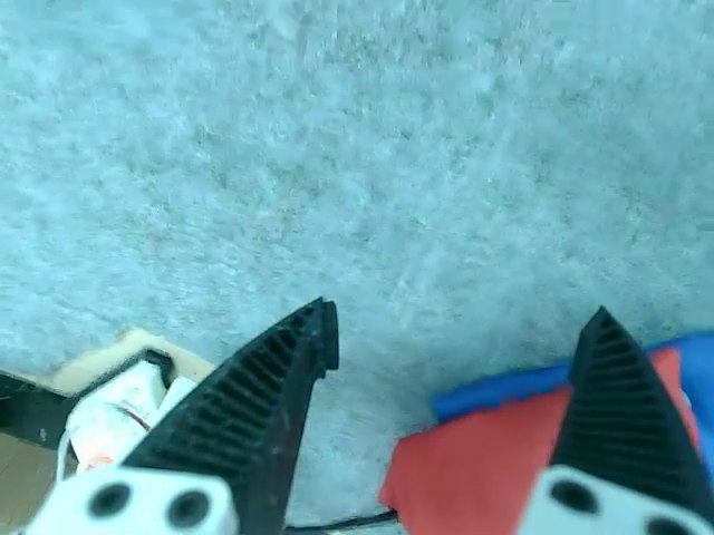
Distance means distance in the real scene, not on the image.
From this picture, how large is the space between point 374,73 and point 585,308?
0.503ft

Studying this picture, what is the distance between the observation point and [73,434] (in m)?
0.264

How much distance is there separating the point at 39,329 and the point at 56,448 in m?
0.077

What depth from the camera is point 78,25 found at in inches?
8.00

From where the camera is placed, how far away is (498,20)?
200mm

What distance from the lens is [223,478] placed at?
81mm

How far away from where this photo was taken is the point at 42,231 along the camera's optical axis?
0.785 ft

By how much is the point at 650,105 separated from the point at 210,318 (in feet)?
0.729

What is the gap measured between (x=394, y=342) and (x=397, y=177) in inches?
3.44

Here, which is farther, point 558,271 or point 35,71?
point 558,271

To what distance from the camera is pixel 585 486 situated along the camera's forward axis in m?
0.074

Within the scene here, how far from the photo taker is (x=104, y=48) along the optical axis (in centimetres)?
20.6

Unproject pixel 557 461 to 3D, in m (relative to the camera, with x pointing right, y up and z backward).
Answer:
(0.034, -0.033, -0.083)

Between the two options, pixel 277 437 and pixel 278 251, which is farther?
pixel 278 251

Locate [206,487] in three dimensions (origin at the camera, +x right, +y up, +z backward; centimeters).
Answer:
(-2.1, -3.4, -7.5)

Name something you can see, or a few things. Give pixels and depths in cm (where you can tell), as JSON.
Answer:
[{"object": "blue shirt", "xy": [524, 388], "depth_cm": 25.5}, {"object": "red shirt", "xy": [491, 474]}]

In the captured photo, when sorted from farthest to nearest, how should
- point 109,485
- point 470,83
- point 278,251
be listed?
point 278,251
point 470,83
point 109,485

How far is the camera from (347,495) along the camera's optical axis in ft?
1.001
